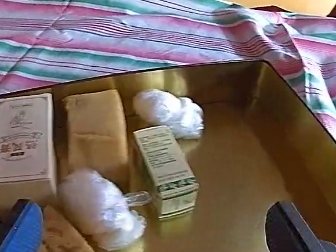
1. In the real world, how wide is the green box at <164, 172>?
1.3 inches
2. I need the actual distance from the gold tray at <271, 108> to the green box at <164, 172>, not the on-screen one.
5.8 inches
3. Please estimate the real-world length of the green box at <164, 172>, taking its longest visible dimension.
3.0 inches
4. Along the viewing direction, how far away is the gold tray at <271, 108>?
13.8 inches
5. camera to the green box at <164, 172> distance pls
10.6 inches
